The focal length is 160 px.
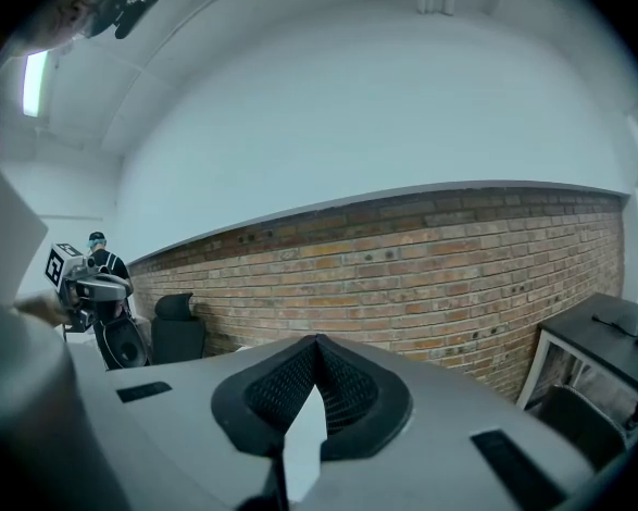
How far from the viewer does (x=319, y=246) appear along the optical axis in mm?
731

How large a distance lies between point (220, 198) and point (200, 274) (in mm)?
586

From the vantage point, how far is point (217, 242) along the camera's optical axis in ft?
2.96

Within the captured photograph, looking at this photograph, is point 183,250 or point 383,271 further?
point 183,250

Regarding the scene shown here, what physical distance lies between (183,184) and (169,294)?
3.217 feet

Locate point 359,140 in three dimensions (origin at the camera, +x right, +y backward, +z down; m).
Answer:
(0.147, -0.521, -0.417)

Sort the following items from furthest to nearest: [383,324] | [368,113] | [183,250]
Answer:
[183,250] → [383,324] → [368,113]

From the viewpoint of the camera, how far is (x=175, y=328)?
78.5 centimetres

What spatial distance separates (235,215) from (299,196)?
31.5cm

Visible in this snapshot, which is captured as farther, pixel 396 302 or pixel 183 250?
pixel 183 250

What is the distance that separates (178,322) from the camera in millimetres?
799

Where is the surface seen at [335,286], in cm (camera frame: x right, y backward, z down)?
(7.2, -71.7, 13.7)

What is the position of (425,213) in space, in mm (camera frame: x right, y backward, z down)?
(437, -599, -172)

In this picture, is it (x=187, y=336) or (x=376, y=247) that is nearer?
(x=376, y=247)

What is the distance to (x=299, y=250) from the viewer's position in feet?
2.48

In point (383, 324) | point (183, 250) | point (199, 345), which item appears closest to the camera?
point (383, 324)

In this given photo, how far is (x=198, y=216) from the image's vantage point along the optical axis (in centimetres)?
75.0

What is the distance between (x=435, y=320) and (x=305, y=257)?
64.2 cm

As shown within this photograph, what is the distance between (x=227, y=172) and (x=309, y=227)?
48.3 cm

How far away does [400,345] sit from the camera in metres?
0.64

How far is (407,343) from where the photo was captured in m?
0.64

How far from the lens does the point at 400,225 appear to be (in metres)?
0.63

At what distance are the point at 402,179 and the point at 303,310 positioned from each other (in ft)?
2.24
